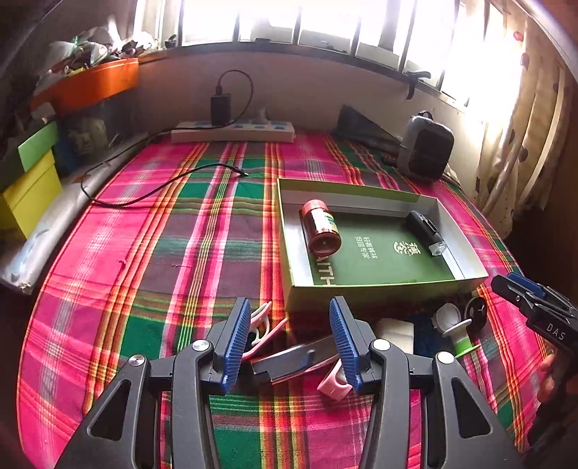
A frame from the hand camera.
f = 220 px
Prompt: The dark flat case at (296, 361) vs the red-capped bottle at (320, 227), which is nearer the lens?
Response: dark flat case

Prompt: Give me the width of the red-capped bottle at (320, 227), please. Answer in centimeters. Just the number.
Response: 3.0

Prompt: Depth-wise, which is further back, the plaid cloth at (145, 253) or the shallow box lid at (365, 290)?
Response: plaid cloth

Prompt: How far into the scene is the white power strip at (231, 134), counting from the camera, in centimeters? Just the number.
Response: 39.3

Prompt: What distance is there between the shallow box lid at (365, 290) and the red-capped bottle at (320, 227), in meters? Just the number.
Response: 0.069

